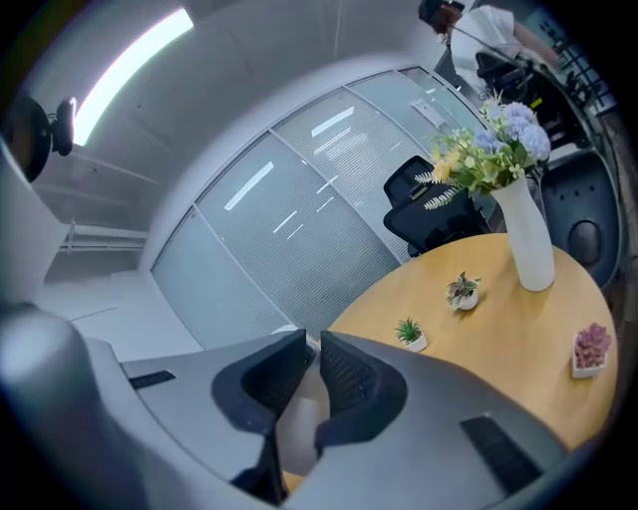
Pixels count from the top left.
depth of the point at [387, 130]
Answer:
About 121 centimetres.
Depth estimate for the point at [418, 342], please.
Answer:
About 29 centimetres.
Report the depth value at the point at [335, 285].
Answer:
About 125 centimetres.
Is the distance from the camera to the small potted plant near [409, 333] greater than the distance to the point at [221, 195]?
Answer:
No.
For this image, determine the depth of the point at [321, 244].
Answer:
About 124 centimetres.
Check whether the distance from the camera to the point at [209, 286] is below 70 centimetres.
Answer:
No.
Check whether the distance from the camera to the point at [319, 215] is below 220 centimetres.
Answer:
Yes.
